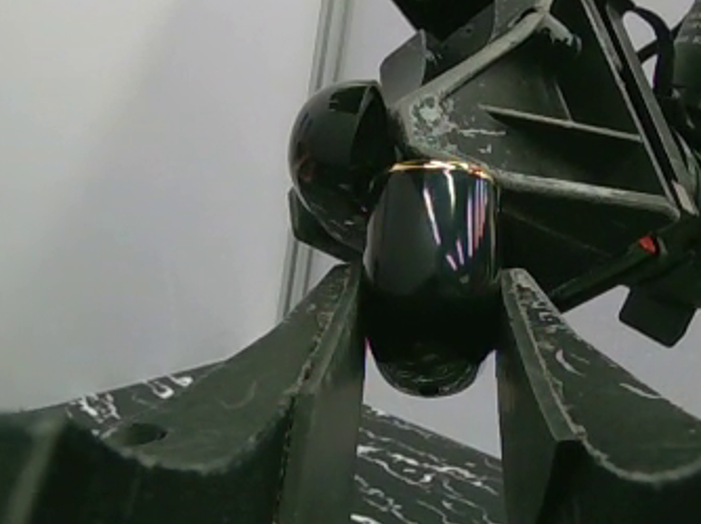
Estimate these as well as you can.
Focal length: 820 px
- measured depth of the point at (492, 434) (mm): 901
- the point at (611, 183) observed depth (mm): 197
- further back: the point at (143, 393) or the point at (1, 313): point at (143, 393)
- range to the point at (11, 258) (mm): 788
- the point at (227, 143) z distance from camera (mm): 958
